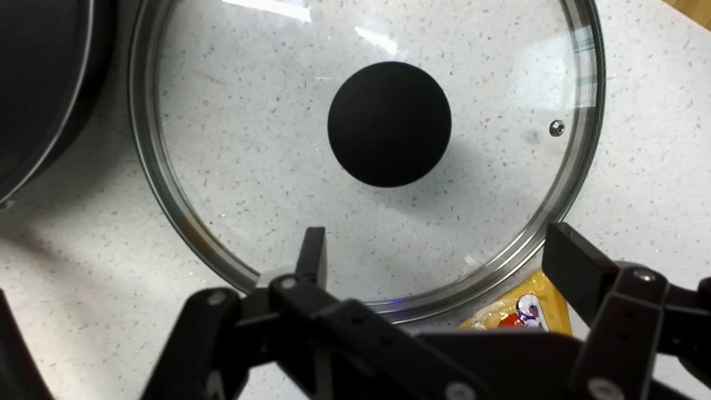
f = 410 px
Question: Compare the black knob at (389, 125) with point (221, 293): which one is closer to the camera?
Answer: point (221, 293)

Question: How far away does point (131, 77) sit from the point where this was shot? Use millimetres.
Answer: 230 millimetres

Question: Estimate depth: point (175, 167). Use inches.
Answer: 9.9 inches

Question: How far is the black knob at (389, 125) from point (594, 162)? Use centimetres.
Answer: 17.3 centimetres

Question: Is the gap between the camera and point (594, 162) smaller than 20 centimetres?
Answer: no

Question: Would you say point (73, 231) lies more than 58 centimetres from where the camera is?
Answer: no

